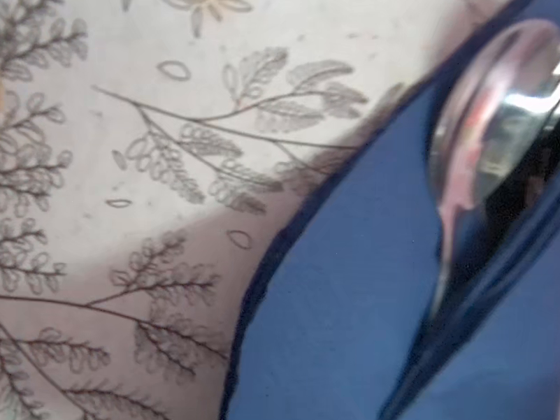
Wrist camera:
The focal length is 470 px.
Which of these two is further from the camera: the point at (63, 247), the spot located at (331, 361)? the spot located at (331, 361)
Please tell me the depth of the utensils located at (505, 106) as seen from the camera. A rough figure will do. 13 cm
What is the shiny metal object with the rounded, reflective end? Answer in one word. Spoon
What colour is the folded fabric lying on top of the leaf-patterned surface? The folded fabric is blue.
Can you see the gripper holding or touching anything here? No, the gripper can't be clearly seen holding or touching anything in this photo.
